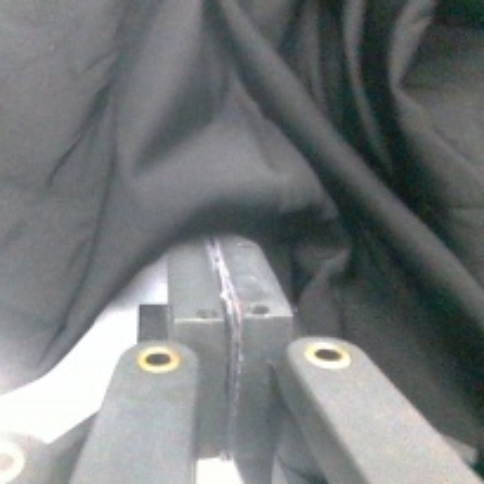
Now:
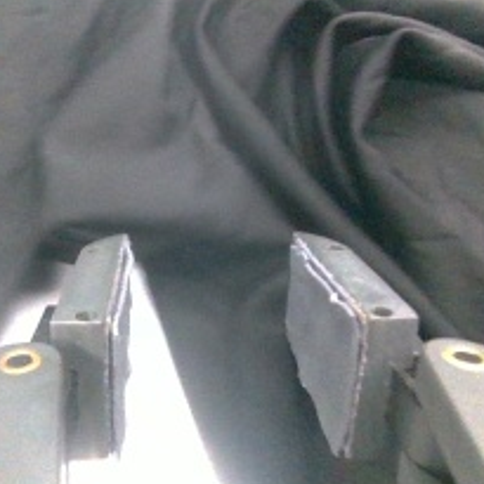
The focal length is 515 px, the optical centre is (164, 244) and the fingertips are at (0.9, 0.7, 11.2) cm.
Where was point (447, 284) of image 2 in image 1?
out of view
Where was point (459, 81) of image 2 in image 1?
out of view
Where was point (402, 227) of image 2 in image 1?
[444, 193]
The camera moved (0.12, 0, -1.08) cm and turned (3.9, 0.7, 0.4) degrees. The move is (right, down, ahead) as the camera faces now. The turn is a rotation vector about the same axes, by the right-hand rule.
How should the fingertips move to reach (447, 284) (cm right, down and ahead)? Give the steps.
Same point in image 1: out of view, so can't triangulate
Depth: about 10.9 cm
Right of the camera = (x - centre x) * depth / focal length = (447 - 164) * 10.9 / 515 = 6.0 cm
Down from the camera = (y - centre y) * depth / focal length = (284 - 244) * 10.9 / 515 = 0.8 cm
Offset = (right, down, depth) - fingertips = (6.0, 0.8, 10.9) - (0.9, 0.7, 11.2) = (5.1, 0.1, -0.3) cm
Would the fingertips close on that exact spot? no
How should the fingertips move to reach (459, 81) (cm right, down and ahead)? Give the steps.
Same point in image 1: out of view, so can't triangulate
Depth: about 12.8 cm
Right of the camera = (x - centre x) * depth / focal length = (459 - 164) * 12.8 / 515 = 7.3 cm
Down from the camera = (y - centre y) * depth / focal length = (81 - 244) * 12.8 / 515 = -4.1 cm
Offset = (right, down, depth) - fingertips = (7.3, -4.1, 12.8) - (0.9, 0.7, 11.2) = (6.4, -4.8, 1.6) cm
Would the fingertips close on that exact spot? no
